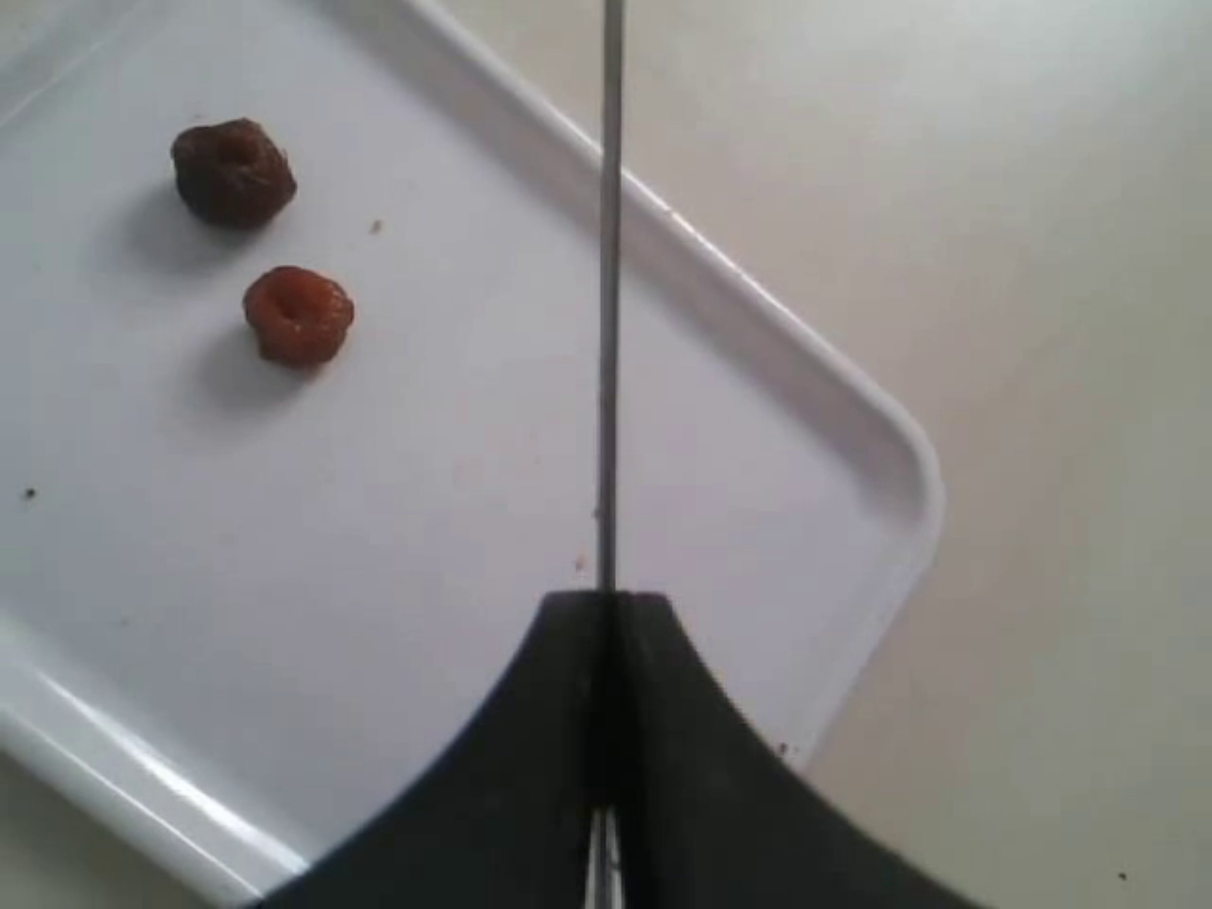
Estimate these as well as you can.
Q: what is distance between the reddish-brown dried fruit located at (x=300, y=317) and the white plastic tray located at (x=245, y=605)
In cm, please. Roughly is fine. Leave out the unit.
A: 7
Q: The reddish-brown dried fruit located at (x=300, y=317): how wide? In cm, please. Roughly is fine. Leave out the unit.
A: 2
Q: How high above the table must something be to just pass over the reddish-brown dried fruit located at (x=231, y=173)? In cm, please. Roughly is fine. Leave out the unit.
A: 2
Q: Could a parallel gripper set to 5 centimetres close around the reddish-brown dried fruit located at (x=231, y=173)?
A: Yes
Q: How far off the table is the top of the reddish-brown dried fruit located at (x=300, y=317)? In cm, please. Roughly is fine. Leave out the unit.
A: 2
